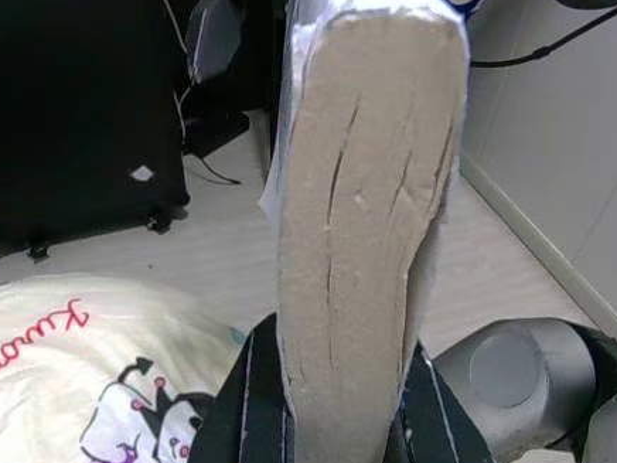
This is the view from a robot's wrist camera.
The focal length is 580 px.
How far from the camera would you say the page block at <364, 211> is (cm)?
6.1cm
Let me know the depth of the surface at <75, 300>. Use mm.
636mm
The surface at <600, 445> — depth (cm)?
31.4cm
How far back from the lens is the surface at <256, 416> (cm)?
7.2cm
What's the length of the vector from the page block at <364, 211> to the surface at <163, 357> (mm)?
577mm
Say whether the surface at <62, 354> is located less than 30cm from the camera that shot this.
Nope
